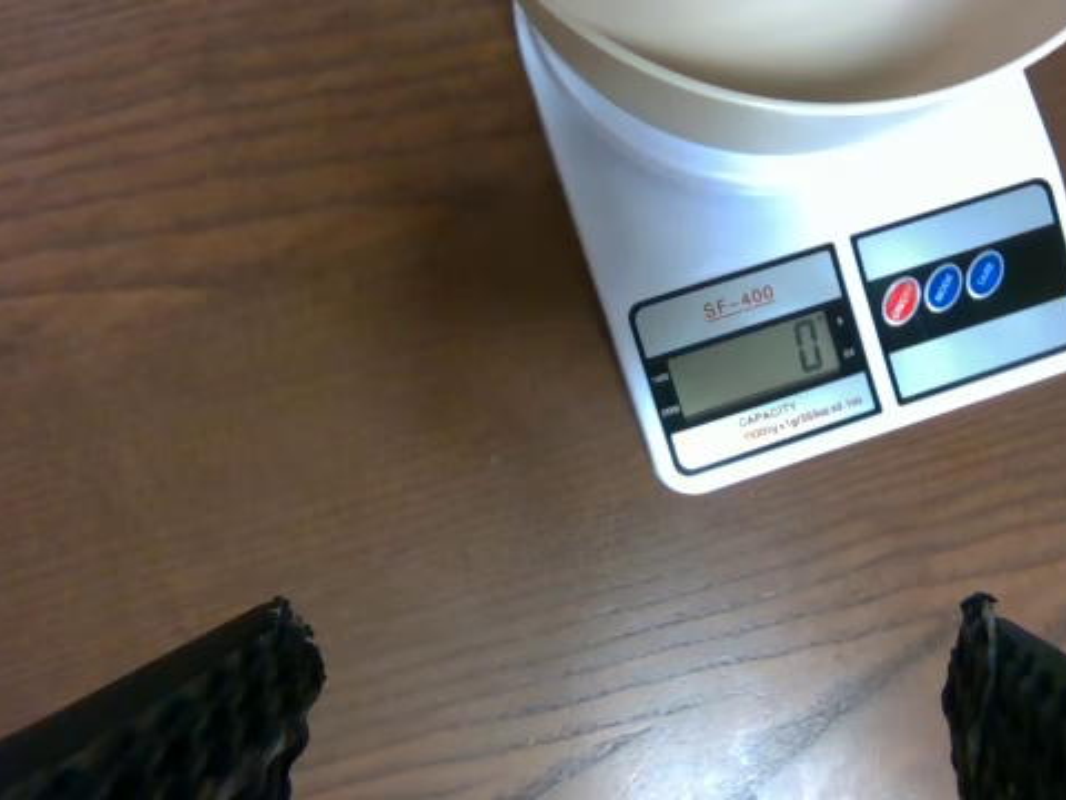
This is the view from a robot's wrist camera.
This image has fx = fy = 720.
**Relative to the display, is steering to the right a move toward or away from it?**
toward

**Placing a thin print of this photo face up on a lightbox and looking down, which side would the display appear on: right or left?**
right

